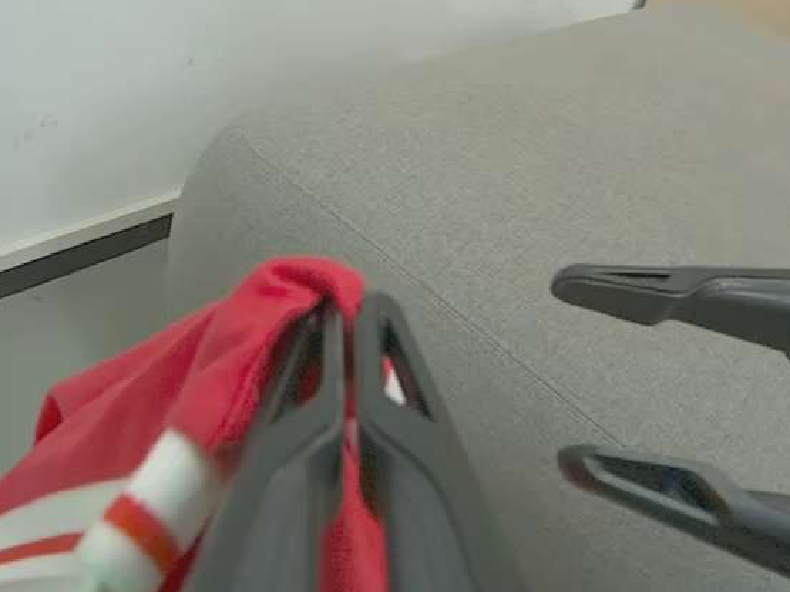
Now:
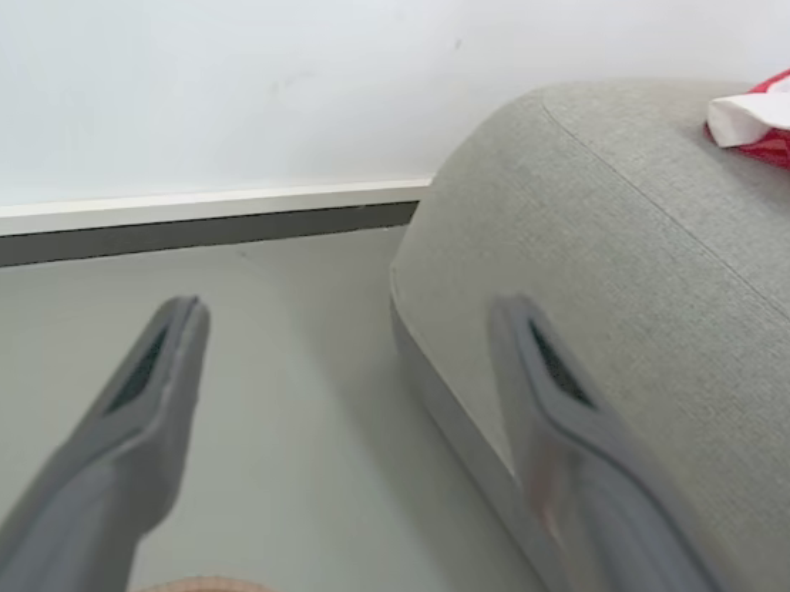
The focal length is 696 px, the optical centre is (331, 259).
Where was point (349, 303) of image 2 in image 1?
[146, 320]
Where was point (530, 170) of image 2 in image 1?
[237, 197]
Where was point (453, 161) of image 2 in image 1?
[182, 193]
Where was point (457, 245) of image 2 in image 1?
[199, 268]
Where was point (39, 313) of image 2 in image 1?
out of view
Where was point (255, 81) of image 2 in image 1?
out of view
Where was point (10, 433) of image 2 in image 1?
out of view
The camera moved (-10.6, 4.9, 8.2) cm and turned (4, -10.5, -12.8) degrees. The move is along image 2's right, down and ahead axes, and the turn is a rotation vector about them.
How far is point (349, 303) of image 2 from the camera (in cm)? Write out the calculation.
Match in image 1: (146, 320)
Lens distortion: small
With the camera's turn undone = (146, 320) rotated by (-4, 10.5, 12.8) degrees = (262, 339)
Shift in x = 262 - 349 = -87 px
Pixels from centre = 262 - 331 = -69 px
Depth = (focal length * move right - pixels from centre * move ahead) / shift = (696 * (-10.6) - (-69) * 8.2) / (-87) = (-7377.6 - (-565.8)) / (-87) = -6811.8 / (-87) = 78.3 cm
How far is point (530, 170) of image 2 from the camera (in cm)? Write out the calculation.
Match in image 1: (237, 197)
Lens distortion: small
With the camera's turn undone = (237, 197) rotated by (-4, 10.5, 12.8) degrees = (375, 241)
Shift in x = 375 - 530 = -155 px
Pixels from centre = 375 - 331 = 44 px
Depth = (focal length * move right - pixels from centre * move ahead) / shift = (696 * (-10.6) - 44 * 8.2) / (-155) = (-7377.6 - 360.8) / (-155) = -7738.4 / (-155) = 49.9 cm
